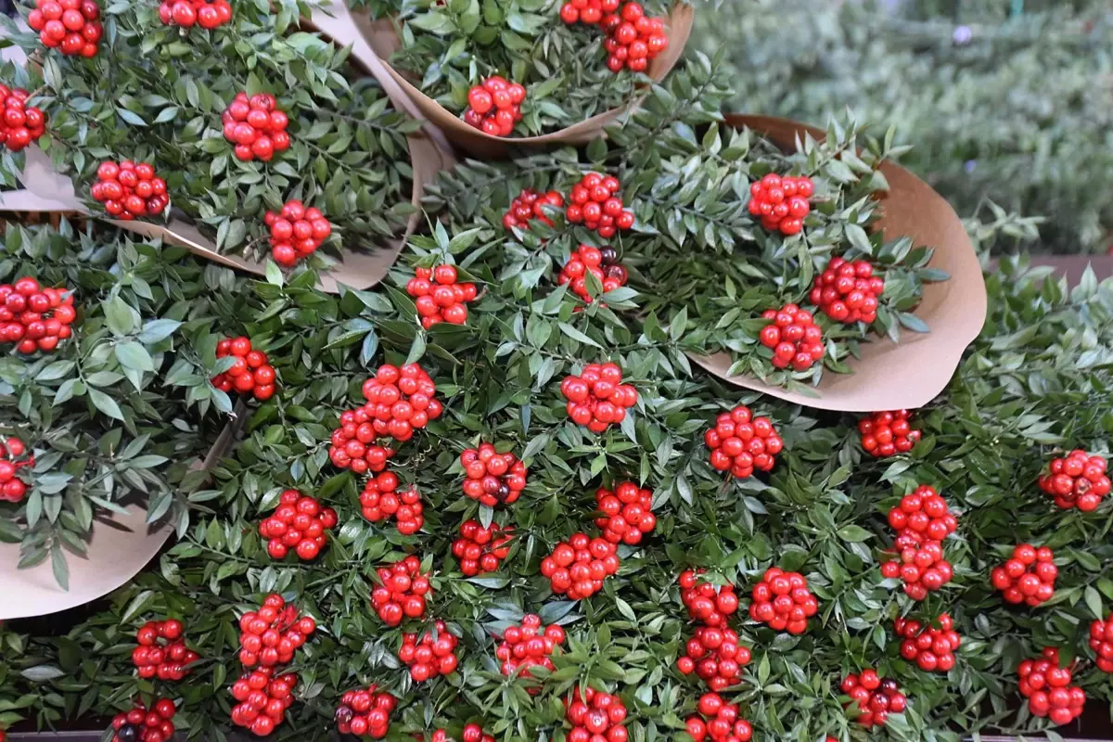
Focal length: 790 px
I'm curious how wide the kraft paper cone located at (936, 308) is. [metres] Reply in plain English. Approximately 0.198 m.
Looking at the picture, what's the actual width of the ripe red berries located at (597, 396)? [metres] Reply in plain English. 0.042 m or so.
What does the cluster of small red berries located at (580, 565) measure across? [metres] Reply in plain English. I'd say 0.046 m.
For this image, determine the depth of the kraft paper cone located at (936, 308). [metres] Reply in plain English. Looks like 0.530 m.
